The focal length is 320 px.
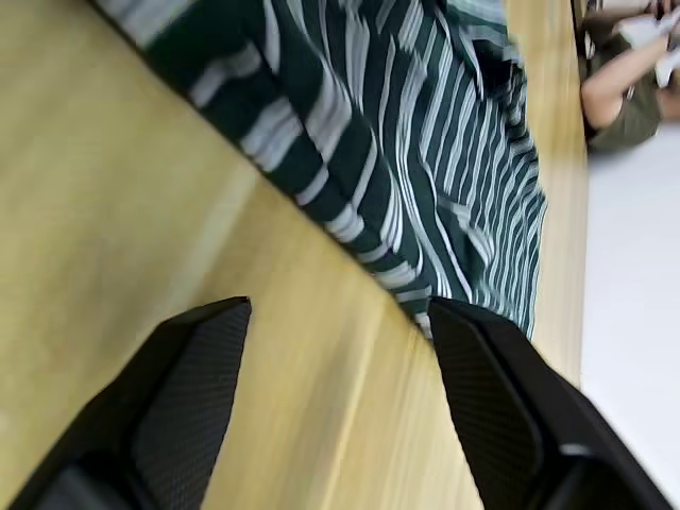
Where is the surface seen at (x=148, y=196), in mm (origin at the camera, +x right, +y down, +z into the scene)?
(-54, -22, 91)

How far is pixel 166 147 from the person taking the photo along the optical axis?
3.73 inches

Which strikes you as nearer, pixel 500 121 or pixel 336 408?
pixel 336 408

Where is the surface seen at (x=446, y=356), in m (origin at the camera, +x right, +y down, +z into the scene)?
(0.029, 0.023, 0.089)

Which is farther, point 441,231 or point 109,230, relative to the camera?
point 441,231

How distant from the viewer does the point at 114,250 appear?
0.085 metres

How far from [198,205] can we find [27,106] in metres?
0.043

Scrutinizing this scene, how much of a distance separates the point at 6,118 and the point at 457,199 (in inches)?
8.71

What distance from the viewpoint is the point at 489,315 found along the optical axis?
0.260 ft

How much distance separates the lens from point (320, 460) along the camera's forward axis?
0.443 ft

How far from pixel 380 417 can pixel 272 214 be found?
11.6 cm

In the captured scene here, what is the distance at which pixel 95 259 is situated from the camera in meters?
0.082

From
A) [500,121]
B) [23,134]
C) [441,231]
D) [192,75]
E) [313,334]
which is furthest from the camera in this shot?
[500,121]

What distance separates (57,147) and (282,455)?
11.7 centimetres

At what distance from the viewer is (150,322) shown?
0.091m

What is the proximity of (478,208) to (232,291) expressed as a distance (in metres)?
0.213

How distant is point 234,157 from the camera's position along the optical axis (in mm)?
110

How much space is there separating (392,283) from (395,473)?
0.335ft

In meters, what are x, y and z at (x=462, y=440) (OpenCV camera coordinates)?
(0.030, 0.041, 0.080)

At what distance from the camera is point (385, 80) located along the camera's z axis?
16.4cm

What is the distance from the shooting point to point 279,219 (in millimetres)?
124

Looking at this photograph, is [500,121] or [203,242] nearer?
[203,242]

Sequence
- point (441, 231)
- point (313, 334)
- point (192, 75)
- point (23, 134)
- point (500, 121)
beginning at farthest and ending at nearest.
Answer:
1. point (500, 121)
2. point (441, 231)
3. point (313, 334)
4. point (192, 75)
5. point (23, 134)
